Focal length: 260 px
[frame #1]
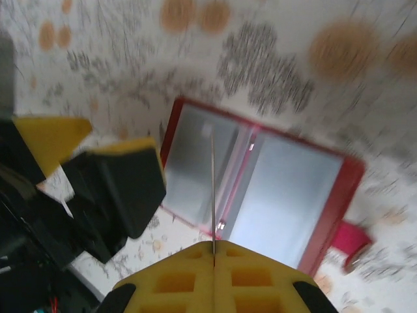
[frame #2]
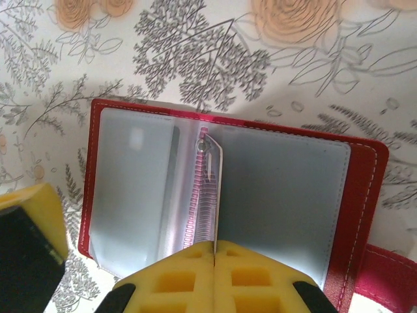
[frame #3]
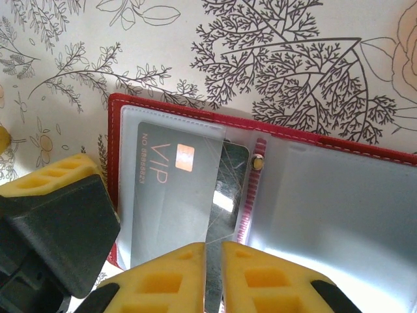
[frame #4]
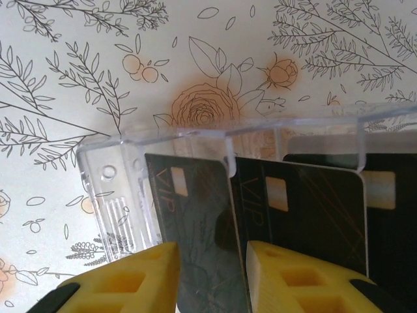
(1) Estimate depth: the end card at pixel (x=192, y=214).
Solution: approx. 10.3 cm
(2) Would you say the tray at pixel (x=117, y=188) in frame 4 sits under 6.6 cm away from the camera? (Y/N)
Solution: N
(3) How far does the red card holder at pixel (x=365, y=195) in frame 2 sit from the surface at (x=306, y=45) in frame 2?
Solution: approx. 6.6 cm
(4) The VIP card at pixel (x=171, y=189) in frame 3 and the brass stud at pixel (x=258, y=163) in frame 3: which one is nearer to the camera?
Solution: the brass stud
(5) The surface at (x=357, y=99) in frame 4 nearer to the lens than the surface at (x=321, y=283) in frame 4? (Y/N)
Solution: N
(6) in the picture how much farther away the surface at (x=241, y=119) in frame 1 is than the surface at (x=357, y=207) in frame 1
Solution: approx. 3.7 cm
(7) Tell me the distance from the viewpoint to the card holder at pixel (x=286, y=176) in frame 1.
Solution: approx. 18.8 cm
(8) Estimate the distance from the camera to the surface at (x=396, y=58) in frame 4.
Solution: approx. 17.8 cm
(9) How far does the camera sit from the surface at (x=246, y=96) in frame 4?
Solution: approx. 15.1 cm
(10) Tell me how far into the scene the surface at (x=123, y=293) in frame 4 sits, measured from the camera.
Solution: approx. 5.9 cm
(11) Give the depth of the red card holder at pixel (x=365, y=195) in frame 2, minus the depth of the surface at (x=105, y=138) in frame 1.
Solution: -19.0 cm
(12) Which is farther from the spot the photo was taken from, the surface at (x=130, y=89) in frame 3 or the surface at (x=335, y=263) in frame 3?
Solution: the surface at (x=130, y=89) in frame 3
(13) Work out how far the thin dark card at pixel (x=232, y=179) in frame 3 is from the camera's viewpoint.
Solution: approx. 10.9 cm
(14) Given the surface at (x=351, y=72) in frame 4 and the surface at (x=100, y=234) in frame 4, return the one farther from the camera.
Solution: the surface at (x=351, y=72) in frame 4
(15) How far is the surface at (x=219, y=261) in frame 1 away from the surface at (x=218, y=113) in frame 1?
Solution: approx. 15.5 cm
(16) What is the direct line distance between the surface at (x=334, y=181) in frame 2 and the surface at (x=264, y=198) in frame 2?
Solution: approx. 3.0 cm
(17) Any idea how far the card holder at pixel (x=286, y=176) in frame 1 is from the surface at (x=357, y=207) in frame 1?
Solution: approx. 5.0 cm
